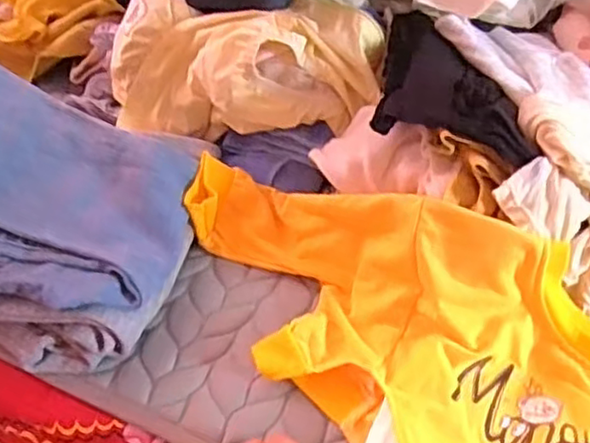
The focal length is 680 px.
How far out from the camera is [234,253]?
0.587m

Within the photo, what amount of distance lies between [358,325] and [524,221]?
0.480 feet

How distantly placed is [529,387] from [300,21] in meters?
0.355

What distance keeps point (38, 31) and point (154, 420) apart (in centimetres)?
51.0

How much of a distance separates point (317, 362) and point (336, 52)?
0.268 metres

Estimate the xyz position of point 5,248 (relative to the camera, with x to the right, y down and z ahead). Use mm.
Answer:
(-225, 21, 538)

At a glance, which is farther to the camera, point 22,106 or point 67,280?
point 22,106

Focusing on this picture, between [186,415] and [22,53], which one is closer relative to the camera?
[186,415]

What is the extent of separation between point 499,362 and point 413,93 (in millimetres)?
212

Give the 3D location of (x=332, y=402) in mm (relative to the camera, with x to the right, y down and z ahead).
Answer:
(27, 128, 480)

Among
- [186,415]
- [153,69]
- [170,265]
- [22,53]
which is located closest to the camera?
[186,415]

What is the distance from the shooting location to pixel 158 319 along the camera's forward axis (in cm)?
54.3

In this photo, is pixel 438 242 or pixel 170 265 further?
pixel 170 265

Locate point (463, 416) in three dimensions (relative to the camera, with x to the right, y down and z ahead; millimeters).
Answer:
(115, 133, 458)

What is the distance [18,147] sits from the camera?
572mm

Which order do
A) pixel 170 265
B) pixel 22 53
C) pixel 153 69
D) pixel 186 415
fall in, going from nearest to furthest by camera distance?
1. pixel 186 415
2. pixel 170 265
3. pixel 153 69
4. pixel 22 53

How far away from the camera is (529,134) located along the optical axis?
505 mm

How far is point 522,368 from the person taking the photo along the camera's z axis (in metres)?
0.498

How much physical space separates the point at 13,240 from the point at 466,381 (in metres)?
0.364

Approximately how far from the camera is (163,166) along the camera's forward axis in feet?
1.896

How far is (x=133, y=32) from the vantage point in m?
0.643

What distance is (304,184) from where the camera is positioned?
24.92 inches

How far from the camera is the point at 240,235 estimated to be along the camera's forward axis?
599 mm
